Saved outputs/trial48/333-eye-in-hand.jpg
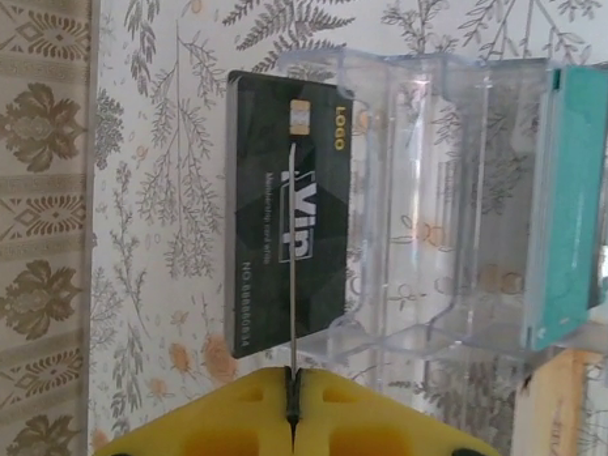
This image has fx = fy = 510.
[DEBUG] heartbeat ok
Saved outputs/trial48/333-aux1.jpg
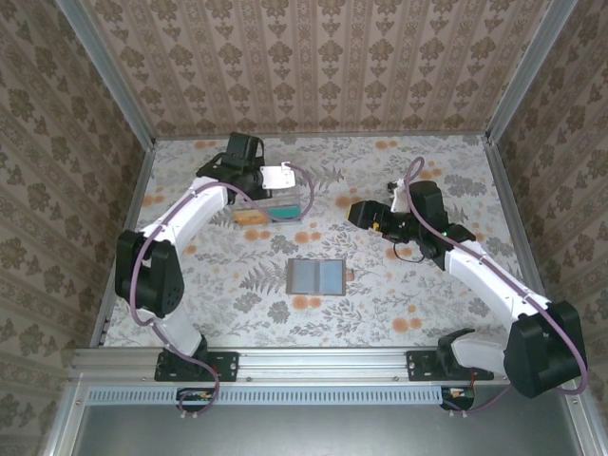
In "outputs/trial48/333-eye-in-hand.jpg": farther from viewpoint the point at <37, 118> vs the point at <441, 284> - the point at <37, 118>
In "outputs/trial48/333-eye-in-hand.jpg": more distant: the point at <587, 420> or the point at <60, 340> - the point at <60, 340>
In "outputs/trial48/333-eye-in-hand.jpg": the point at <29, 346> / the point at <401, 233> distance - 33.5 centimeters
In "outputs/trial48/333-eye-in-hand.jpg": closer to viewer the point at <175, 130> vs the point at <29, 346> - the point at <175, 130>
